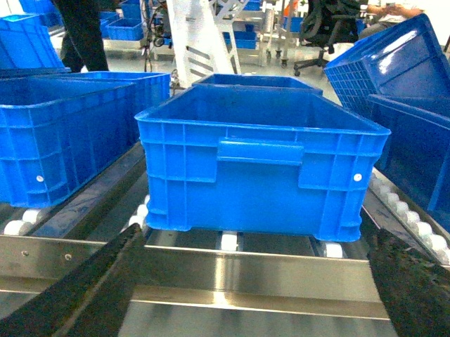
How far is the blue crate seen at column 252, row 159 from the end of the gripper fingers in m?
Answer:
0.243m
